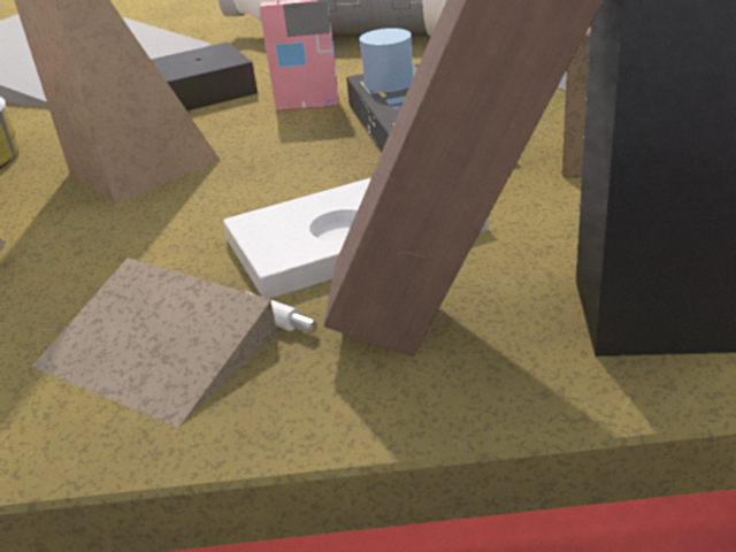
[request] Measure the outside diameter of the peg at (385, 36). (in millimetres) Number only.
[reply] 30
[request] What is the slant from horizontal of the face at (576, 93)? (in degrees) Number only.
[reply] 90
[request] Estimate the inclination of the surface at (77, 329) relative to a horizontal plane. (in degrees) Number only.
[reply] 16
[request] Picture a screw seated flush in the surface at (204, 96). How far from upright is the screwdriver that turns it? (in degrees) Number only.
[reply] 90
